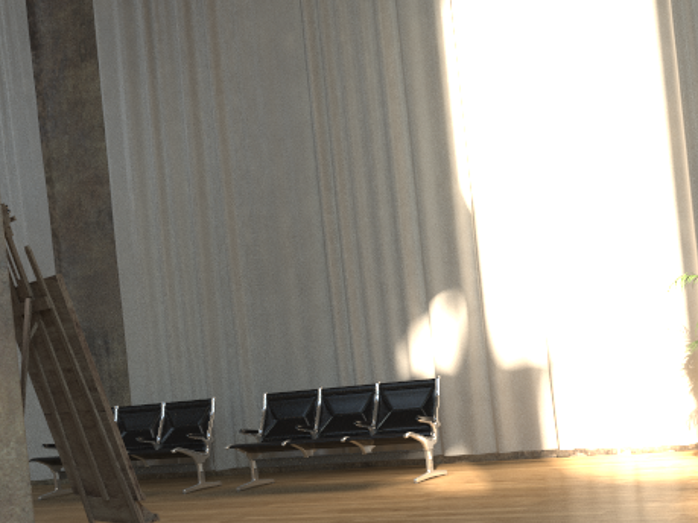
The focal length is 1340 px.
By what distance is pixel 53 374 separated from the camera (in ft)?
18.3

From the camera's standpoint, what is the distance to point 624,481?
9428 mm

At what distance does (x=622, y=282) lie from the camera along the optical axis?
36.9ft

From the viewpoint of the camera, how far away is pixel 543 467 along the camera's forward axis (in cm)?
1100

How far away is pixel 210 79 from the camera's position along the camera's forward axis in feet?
44.0

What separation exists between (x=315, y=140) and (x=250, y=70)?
3.53ft

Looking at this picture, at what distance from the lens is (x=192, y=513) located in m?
10.3

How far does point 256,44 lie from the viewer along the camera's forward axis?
1318cm

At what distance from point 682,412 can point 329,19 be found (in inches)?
195

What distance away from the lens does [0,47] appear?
1499cm

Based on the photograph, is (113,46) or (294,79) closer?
(294,79)

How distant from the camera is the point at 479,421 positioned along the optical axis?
470 inches

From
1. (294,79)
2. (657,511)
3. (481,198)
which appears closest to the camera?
(657,511)

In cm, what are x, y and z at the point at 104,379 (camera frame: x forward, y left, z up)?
(1441, 264, -128)

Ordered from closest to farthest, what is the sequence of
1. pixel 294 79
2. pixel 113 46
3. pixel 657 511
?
pixel 657 511
pixel 294 79
pixel 113 46

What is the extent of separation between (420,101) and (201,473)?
395cm

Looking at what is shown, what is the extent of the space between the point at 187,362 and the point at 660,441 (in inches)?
197

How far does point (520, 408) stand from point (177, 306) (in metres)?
3.91

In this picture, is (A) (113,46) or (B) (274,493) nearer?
(B) (274,493)

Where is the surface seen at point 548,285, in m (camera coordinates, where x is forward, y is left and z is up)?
(11.54, -1.72, -0.21)

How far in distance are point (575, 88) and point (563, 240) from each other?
1.29 m

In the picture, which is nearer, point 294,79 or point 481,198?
point 481,198

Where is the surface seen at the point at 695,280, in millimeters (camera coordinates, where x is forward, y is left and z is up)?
(10971, -2851, -161)
